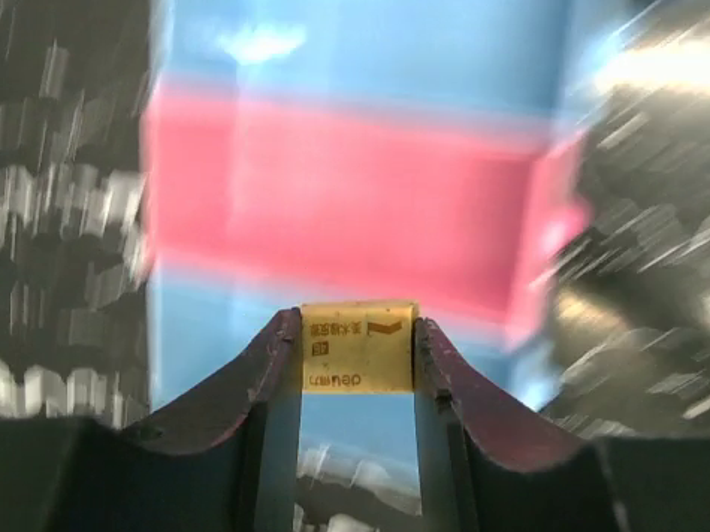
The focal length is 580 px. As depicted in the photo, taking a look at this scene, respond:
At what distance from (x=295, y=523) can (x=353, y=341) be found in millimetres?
49

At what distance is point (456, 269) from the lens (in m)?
0.293

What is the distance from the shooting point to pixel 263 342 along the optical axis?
0.117m

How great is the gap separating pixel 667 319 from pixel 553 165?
12.1 cm

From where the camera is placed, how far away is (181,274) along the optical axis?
10.90 inches

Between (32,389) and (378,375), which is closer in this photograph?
(378,375)

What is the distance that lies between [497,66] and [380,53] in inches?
2.21

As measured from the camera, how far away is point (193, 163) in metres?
0.300

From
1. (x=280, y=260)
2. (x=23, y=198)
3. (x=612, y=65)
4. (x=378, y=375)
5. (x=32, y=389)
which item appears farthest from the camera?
(x=32, y=389)

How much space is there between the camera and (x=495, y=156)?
0.275 m

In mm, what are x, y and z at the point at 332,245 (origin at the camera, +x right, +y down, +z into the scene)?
(-12, -11, 310)

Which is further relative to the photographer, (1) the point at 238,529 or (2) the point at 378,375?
(2) the point at 378,375

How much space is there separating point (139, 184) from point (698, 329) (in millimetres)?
307

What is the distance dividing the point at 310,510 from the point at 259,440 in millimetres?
317

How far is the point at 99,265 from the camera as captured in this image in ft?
1.204

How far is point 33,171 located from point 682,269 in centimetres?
37.2

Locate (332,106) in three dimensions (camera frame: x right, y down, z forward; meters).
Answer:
(-0.011, -0.080, 0.292)

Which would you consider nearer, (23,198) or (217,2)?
(217,2)

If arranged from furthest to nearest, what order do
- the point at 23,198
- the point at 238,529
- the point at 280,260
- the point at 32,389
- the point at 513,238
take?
the point at 32,389 → the point at 23,198 → the point at 280,260 → the point at 513,238 → the point at 238,529

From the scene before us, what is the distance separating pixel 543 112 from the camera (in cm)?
26.1

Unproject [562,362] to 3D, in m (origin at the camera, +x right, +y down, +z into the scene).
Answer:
(0.105, 0.048, 0.291)

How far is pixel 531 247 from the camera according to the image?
0.706 ft

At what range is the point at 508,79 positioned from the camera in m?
0.263
